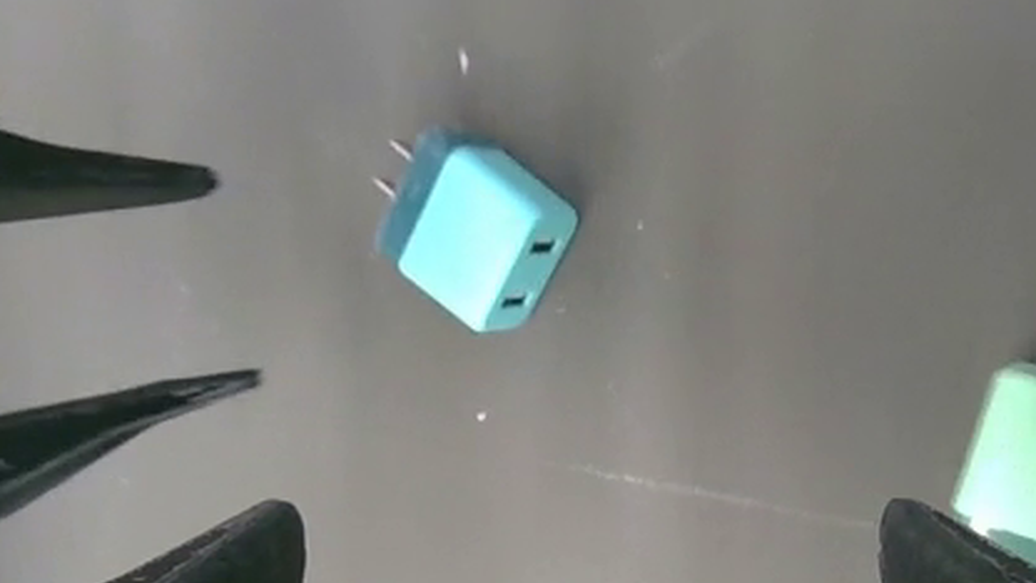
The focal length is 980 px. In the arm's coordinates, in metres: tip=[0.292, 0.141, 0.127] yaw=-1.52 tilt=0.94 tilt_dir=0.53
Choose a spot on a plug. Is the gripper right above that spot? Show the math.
Plug: at (474, 227)
Going straight down, the gripper lands at: (834, 441)
Error right in the picture ~ -0.093 m
Error up in the picture ~ 0.055 m
Picture right, in the arm's axes = (cos(yaw), sin(yaw)) = (cos(-1.52), sin(-1.52)) = (0.051, -0.999)
Picture up, in the arm's axes = (-sin(yaw), cos(yaw)) = (0.999, 0.051)
Move = error right * picture right + error up * picture up = -0.093 * (0.051, -0.999) + 0.055 * (0.999, 0.051) = (0.050, 0.096) m
New position = tip + move = (0.292, 0.141) + (0.050, 0.096) = (0.342, 0.237) m
Length of the move = sqrt(0.050**2 + 0.096**2) = 0.108 m
Lined up (within 0.02 m)? 0.108 >= 0.02, so no
